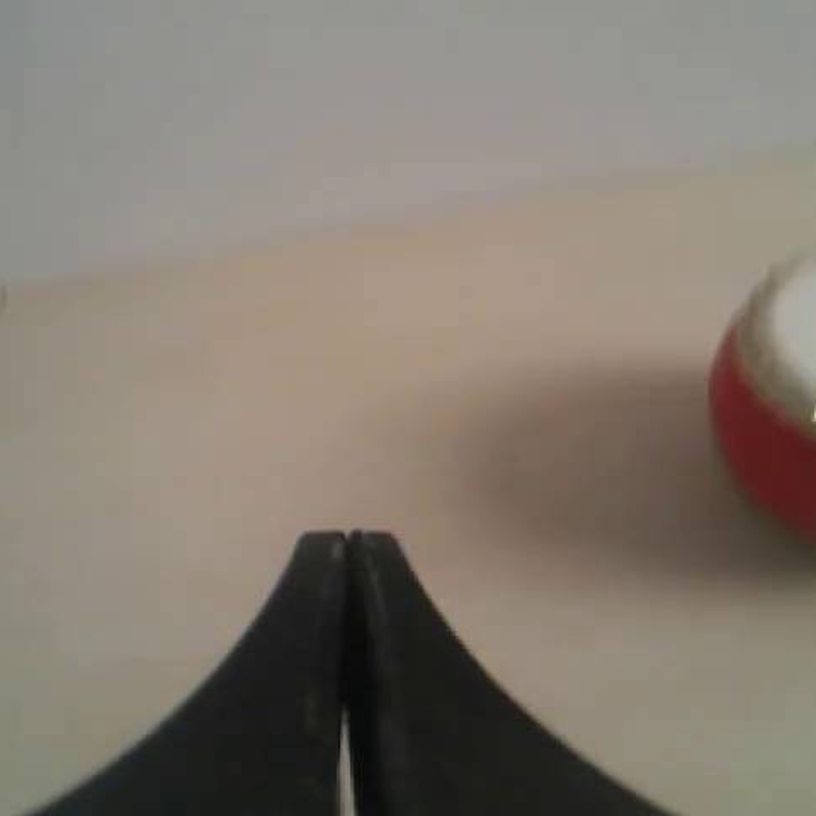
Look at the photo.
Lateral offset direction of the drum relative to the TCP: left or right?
Right
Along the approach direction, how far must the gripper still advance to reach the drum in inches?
7.8 inches
